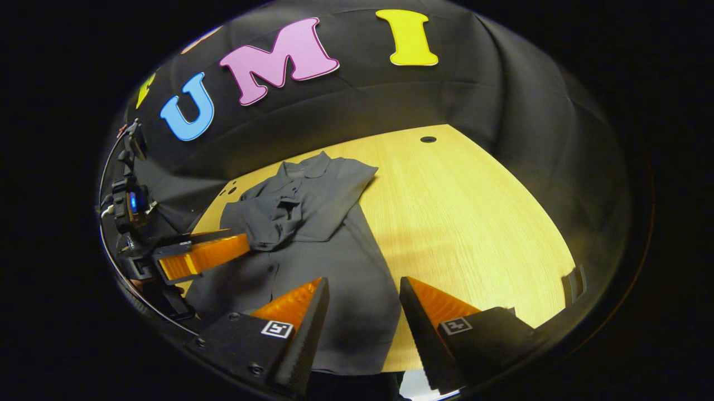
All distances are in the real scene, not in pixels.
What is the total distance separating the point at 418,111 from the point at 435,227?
1.678 ft

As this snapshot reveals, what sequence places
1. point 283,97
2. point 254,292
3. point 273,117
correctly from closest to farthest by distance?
1. point 254,292
2. point 283,97
3. point 273,117

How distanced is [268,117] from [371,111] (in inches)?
14.29

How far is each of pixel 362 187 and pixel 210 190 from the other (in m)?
0.853

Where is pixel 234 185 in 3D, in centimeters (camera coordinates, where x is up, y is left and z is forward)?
(10.5, 58.2, 69.0)

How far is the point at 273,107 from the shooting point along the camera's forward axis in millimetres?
465

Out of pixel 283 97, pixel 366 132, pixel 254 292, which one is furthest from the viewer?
pixel 366 132

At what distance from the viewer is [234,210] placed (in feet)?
1.352

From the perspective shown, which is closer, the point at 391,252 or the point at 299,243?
the point at 391,252

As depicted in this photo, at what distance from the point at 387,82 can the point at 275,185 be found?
531mm

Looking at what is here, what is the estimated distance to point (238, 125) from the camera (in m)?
0.490

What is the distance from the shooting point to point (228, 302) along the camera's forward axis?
0.240 m

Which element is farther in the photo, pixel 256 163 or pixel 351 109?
pixel 256 163

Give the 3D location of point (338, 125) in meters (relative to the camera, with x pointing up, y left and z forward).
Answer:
(0.324, 0.070, 0.579)

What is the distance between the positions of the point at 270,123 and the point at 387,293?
2.178 ft

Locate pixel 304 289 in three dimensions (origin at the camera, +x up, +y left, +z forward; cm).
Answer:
(-7.4, 4.1, 12.1)

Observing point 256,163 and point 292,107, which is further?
point 256,163

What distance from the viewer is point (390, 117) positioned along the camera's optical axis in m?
0.562

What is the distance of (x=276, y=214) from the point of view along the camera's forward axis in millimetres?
319

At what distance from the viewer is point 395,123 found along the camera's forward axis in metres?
0.586

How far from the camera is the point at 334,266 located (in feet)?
0.875

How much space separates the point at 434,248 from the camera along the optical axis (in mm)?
242

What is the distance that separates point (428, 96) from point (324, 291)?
2.209 feet
